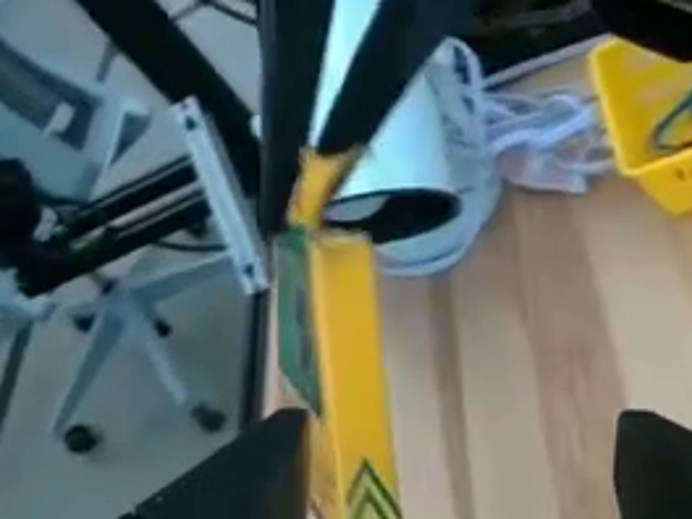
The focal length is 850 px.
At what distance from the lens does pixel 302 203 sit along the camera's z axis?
164 millimetres

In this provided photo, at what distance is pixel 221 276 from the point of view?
2.064 meters

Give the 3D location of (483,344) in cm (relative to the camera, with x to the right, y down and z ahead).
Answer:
(8.2, 5.1, 49.9)

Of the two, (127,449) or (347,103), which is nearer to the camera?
(347,103)

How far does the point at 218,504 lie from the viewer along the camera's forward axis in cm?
7.7

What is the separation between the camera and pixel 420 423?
0.490 m

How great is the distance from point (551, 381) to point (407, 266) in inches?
5.39

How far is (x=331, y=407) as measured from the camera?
13.8 centimetres

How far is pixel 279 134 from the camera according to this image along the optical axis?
0.542 ft

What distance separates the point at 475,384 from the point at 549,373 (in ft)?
0.146

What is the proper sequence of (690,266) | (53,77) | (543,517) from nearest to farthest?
1. (543,517)
2. (690,266)
3. (53,77)

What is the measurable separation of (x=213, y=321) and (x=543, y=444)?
1.589 meters

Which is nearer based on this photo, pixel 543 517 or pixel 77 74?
pixel 543 517

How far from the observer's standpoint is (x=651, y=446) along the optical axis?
0.091 meters

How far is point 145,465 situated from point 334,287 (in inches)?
69.83

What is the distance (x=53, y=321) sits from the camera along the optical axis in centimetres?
233.7

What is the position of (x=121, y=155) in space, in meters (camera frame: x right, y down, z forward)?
(-0.434, -0.199, 1.688)

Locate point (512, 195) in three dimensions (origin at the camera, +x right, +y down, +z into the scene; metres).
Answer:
(0.110, -0.042, 0.558)

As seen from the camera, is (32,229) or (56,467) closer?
(32,229)

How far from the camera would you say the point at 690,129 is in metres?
0.503

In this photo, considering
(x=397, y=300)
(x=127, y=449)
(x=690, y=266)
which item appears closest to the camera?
(x=690, y=266)

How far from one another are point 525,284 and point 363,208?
0.108 metres

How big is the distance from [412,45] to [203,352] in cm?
181.4
